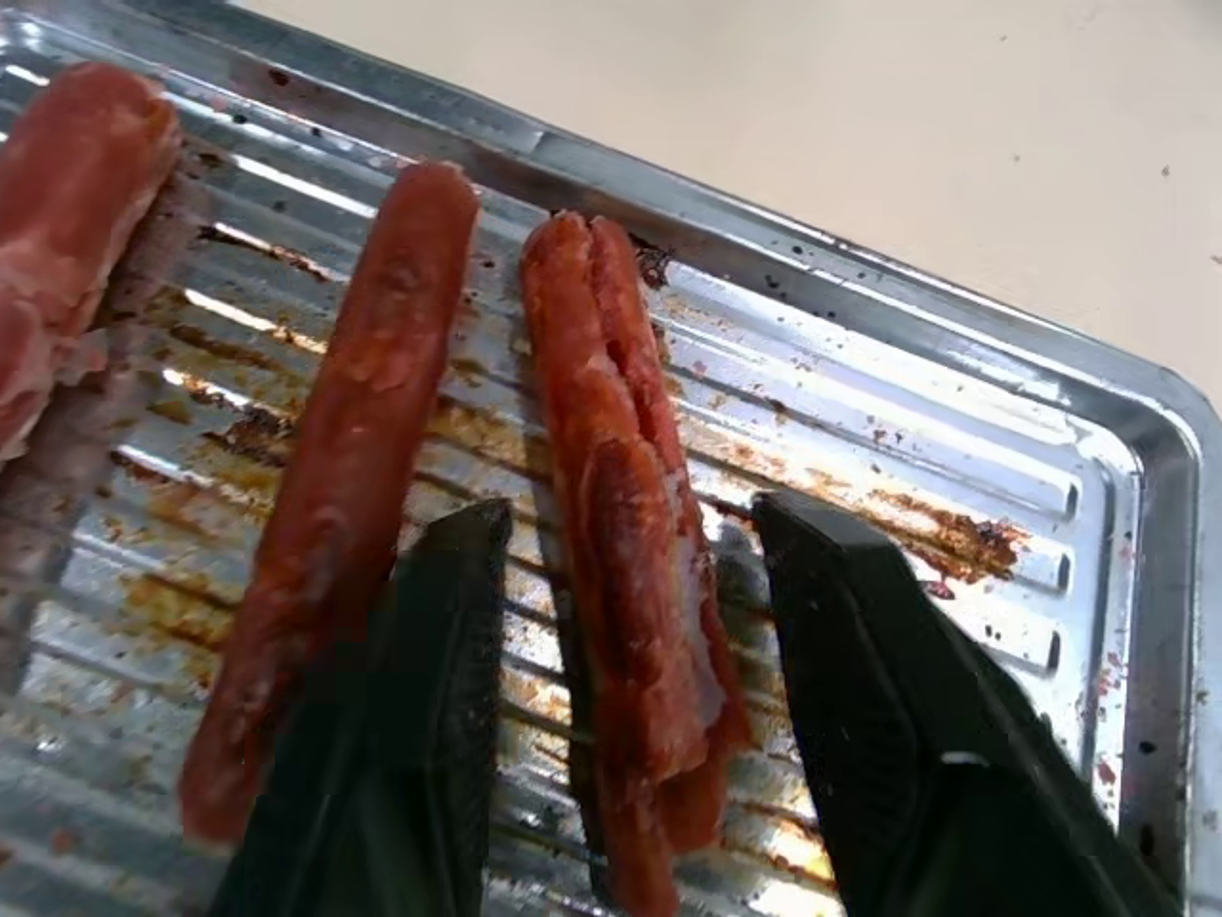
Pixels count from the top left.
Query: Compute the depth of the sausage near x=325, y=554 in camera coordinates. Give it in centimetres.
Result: About 9.0 cm.
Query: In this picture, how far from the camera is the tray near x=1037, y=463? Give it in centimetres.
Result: 12.3 cm from the camera.
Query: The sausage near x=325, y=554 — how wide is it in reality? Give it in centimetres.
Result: Close to 1.5 cm.
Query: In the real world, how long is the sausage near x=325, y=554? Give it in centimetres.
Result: About 9.2 cm, I think.
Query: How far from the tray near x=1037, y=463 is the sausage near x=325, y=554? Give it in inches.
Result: About 4.3 in, straight-line.
